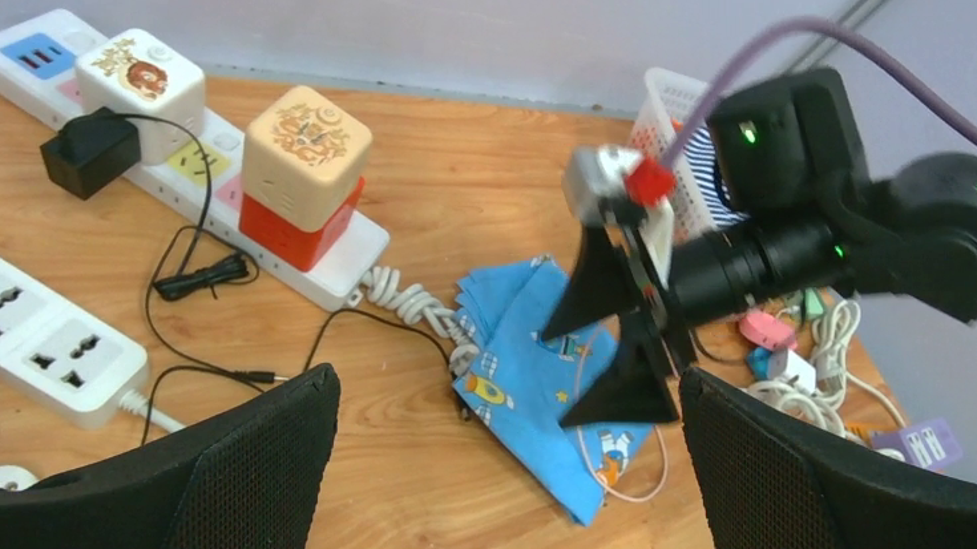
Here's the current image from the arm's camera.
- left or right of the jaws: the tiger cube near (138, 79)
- In the photo, the tiger cube near (138, 79) is found to the left of the gripper.
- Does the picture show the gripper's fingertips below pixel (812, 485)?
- No.
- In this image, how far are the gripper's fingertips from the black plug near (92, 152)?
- Distance from the fingertips to the black plug near (92, 152): 0.340m.
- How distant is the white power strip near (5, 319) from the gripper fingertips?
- The gap between the jaw tips and the white power strip near (5, 319) is about 0.325m.
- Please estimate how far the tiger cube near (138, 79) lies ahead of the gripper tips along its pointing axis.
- The remaining forward travel before the fingers are even with the tiger cube near (138, 79) is 0.254m.
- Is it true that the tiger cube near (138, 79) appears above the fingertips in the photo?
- Yes.
